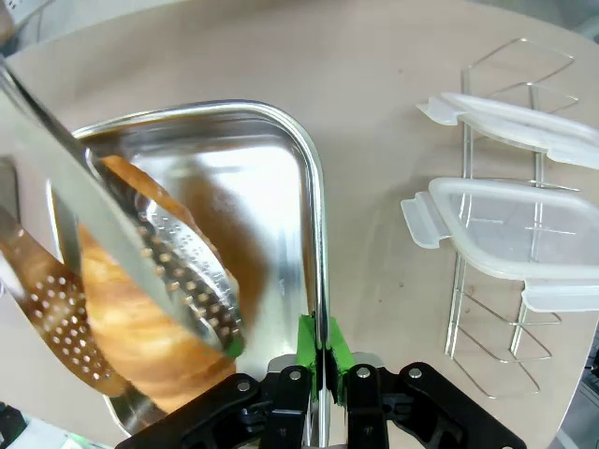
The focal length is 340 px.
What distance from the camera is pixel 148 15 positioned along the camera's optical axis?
0.985 feet

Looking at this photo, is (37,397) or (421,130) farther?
(37,397)

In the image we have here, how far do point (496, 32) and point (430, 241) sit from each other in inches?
10.61

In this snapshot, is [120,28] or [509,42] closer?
[509,42]

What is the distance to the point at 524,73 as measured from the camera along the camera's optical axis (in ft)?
0.914

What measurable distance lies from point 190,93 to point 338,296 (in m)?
0.253

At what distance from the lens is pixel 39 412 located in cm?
40.6

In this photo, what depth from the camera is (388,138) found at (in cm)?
30.4

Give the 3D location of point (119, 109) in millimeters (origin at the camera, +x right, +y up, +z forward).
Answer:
(-198, 136, 319)

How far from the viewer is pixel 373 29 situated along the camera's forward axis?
0.946 ft

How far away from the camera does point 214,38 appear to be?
0.301 meters

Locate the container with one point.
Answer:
(254, 179)

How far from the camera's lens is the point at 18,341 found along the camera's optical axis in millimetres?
384

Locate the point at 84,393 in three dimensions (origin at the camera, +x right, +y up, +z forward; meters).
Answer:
(-0.311, -0.230, 0.384)

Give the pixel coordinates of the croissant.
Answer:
(141, 331)

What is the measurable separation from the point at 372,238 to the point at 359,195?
0.043m

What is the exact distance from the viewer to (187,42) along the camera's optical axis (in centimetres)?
30.3

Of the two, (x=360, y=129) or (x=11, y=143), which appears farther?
(x=11, y=143)

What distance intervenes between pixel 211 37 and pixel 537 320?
18.58 inches
